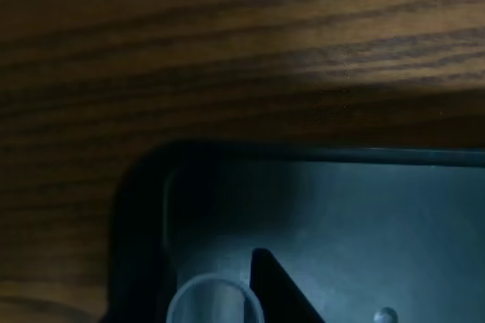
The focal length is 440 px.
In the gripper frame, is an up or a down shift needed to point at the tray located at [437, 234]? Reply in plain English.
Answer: In the gripper's frame, the vertical direction toward the tray located at [437, 234] is down.
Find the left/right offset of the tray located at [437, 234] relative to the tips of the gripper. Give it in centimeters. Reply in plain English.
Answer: The off-center distance of the tray located at [437, 234] from the gripper centerline is 8.2 centimeters right.
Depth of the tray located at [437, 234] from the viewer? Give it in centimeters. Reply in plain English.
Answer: Measured from the camera, the tray located at [437, 234] is 16.3 centimeters away.
